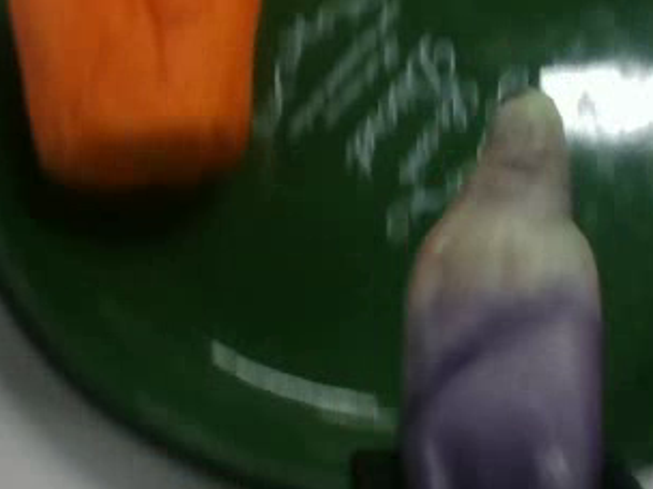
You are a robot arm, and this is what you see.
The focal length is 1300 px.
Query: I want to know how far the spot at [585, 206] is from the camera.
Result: Along the camera's viewing axis, the spot at [585, 206] is 30.8 centimeters out.
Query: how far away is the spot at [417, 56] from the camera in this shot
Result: From where the picture was taken, the spot at [417, 56] is about 31.6 centimeters away.
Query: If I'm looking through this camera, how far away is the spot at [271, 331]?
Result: The spot at [271, 331] appears at a camera distance of 30.1 centimeters.
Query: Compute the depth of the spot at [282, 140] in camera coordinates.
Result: The estimated depth of the spot at [282, 140] from the camera is 31.2 centimeters.
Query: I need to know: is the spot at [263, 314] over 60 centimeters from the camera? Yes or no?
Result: No
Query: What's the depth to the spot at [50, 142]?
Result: The spot at [50, 142] has a depth from the camera of 27.6 centimeters.
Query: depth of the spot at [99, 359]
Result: The distance between the lens and the spot at [99, 359] is 28.3 centimeters.
